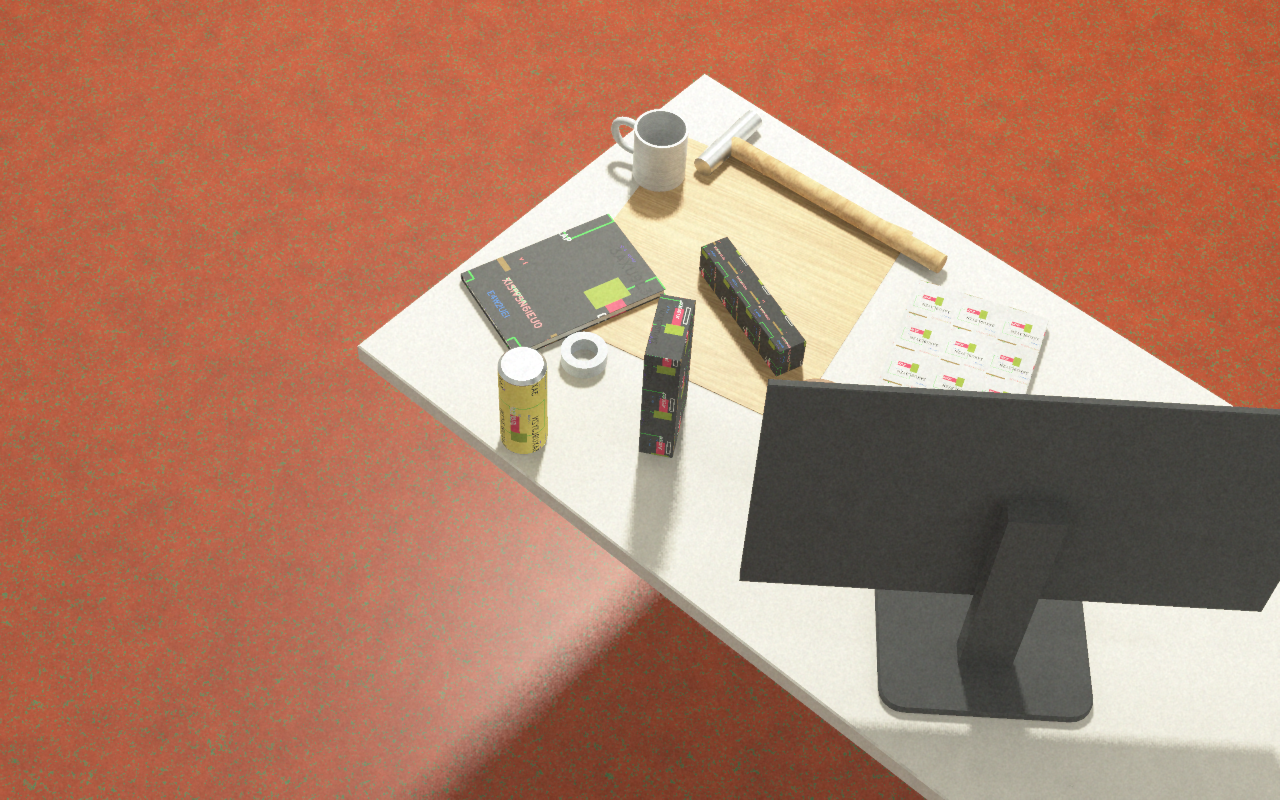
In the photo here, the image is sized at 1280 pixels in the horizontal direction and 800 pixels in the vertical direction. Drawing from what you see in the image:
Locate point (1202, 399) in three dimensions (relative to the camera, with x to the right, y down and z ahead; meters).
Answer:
(0.650, -0.001, 2.150)

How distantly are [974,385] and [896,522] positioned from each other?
418 millimetres

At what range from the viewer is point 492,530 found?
2.845 meters

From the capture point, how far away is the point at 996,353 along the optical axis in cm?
216.0

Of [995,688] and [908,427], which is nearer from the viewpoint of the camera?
[908,427]

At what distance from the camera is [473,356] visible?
7.056 feet

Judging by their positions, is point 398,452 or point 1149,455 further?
point 398,452

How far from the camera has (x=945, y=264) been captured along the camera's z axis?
226.1 cm

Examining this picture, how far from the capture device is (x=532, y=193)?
3268 mm

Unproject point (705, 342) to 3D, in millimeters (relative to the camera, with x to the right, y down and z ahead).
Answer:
(77, -67, 2173)

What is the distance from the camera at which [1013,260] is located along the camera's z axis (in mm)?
3213

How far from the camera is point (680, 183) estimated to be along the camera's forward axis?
7.619ft

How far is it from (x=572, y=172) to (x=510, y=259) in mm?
1103

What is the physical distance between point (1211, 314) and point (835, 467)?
167.6cm

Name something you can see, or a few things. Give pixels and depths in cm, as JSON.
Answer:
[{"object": "box", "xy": [752, 306], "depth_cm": 214.9}]

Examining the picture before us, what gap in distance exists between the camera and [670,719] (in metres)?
2.664

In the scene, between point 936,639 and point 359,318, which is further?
point 359,318

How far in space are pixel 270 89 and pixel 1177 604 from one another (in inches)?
83.05
